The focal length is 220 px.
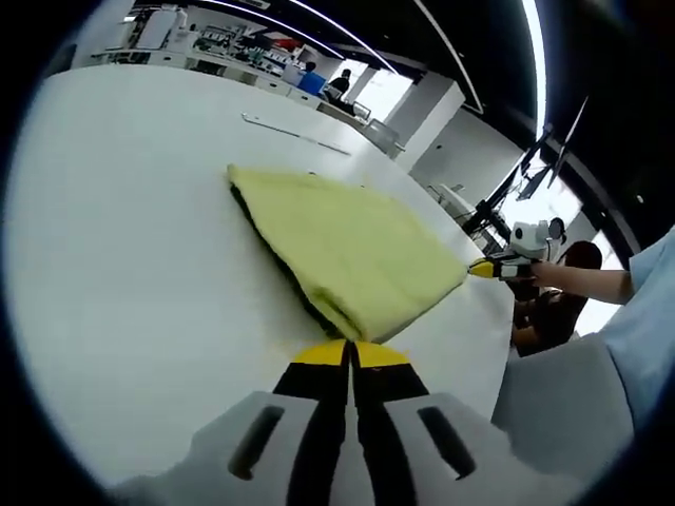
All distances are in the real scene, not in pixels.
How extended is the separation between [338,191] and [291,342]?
0.221 meters

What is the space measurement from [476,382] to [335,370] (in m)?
0.190

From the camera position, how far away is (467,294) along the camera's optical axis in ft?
1.065

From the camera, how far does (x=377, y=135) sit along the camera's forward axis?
2.671m

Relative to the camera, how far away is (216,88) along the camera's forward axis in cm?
43.5

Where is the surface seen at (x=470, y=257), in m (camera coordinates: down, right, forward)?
(0.029, 0.320, 0.517)

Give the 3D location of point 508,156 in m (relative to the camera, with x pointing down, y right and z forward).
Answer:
(-1.947, 3.467, 3.574)

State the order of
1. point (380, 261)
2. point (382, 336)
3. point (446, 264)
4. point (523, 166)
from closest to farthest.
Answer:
point (382, 336), point (380, 261), point (446, 264), point (523, 166)

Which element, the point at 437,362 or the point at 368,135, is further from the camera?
the point at 368,135

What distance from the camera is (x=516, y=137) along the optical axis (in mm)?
3338

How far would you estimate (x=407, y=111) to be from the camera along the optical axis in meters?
3.773

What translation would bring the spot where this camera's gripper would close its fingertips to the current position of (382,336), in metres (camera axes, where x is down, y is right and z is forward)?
(0.015, 0.027, 0.026)

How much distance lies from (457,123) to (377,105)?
2109 mm

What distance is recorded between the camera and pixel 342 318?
0.452ft

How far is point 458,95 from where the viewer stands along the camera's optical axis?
3.357m

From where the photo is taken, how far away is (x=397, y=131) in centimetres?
395.5

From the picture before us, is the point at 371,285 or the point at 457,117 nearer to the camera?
the point at 371,285

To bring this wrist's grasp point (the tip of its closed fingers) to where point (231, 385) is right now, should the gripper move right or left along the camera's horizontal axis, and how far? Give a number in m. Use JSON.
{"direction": "left", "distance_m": 0.053}

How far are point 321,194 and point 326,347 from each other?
19.1 centimetres

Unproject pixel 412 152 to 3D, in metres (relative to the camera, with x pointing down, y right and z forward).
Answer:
(-1.931, 1.322, 4.127)

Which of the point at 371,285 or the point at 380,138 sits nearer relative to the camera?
the point at 371,285

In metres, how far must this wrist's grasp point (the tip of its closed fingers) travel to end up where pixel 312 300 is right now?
0.028

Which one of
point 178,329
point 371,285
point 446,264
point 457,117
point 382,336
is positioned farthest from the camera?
point 457,117

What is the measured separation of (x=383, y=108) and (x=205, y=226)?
595.2 cm

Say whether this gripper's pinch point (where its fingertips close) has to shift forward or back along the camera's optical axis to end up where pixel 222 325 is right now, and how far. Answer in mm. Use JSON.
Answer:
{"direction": "back", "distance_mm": 26}

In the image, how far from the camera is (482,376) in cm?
18.7

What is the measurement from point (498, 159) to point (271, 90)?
4501mm
